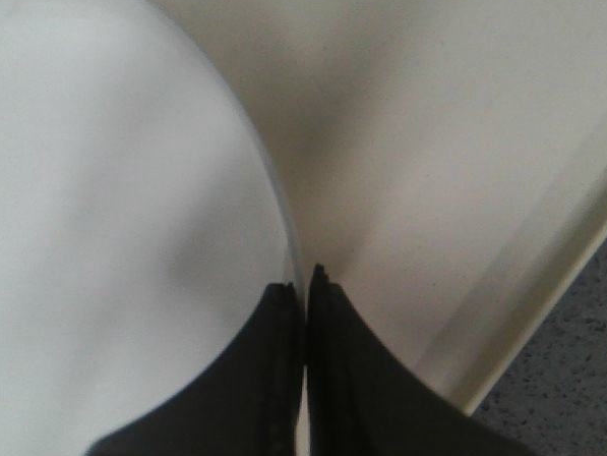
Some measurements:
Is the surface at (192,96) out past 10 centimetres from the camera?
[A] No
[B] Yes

[B] Yes

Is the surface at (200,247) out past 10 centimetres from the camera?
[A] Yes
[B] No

[A] Yes

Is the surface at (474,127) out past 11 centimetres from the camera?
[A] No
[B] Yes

[B] Yes

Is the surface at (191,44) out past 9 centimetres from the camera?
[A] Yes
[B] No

[A] Yes

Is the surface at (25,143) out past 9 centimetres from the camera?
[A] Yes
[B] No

[A] Yes

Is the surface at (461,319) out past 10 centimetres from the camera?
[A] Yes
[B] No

[A] Yes

